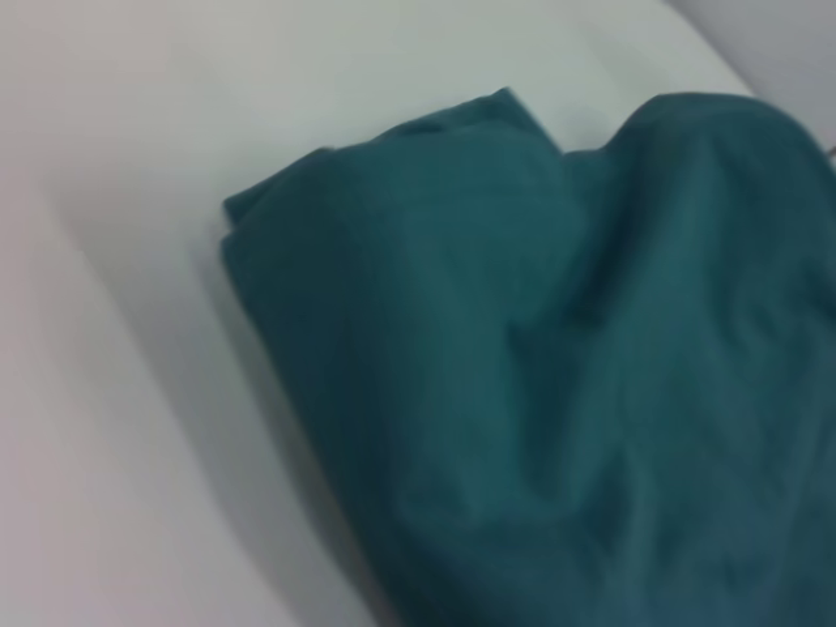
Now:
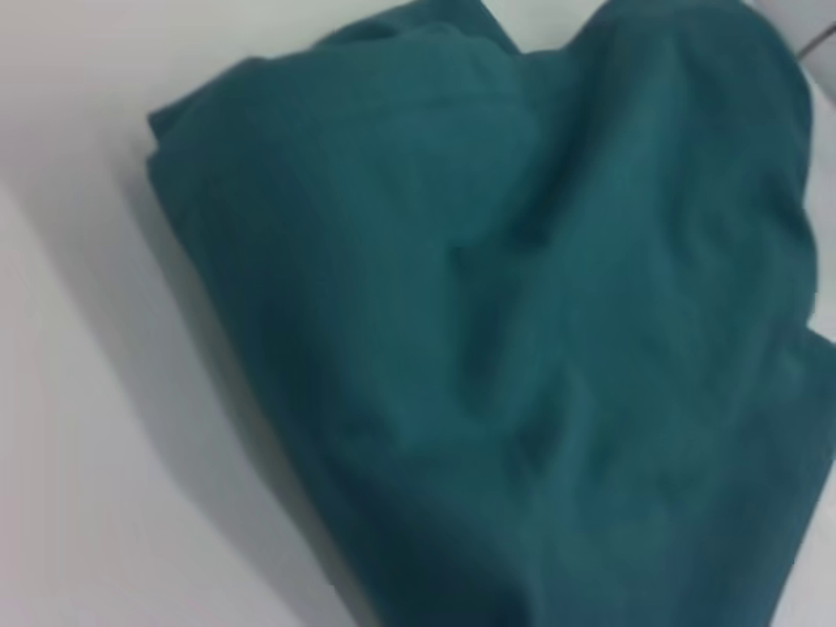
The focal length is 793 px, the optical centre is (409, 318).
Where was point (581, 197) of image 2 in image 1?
[633, 283]
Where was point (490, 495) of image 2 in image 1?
[558, 576]
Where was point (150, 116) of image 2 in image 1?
[227, 202]
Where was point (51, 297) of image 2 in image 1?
[129, 368]
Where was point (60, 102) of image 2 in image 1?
[141, 189]
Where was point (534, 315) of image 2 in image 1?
[593, 395]
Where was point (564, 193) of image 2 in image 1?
[616, 279]
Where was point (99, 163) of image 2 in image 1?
[175, 245]
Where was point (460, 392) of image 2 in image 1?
[524, 469]
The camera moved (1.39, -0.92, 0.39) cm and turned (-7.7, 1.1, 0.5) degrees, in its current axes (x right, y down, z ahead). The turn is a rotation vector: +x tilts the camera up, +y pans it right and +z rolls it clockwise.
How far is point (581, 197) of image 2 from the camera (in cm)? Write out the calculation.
Same point in image 1: (633, 283)
Lens distortion: small
With the camera's turn undone = (633, 283) rotated by (7.7, -1.1, -0.5) degrees = (619, 173)
Shift in x = 619 - 581 = 38 px
Pixels from centre = 619 - 409 = 210 px
Depth = (focal length · move right - pixels from centre · move ahead) / shift = (793 · 1.39 - 210 · 0.39) / 38 = (1102.27 - 81.9) / 38 = 1020.37 / 38 = 26.9 cm
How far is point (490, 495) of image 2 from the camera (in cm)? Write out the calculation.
Same point in image 1: (558, 576)
Lens distortion: small
With the camera's turn undone = (558, 576) rotated by (7.7, -1.1, -0.5) degrees = (539, 461)
Shift in x = 539 - 490 = 49 px
Pixels from centre = 539 - 409 = 130 px
Depth = (focal length · move right - pixels from centre · move ahead) / shift = (793 · 1.39 - 130 · 0.39) / 49 = (1102.27 - 50.7) / 49 = 1051.57 / 49 = 21.5 cm
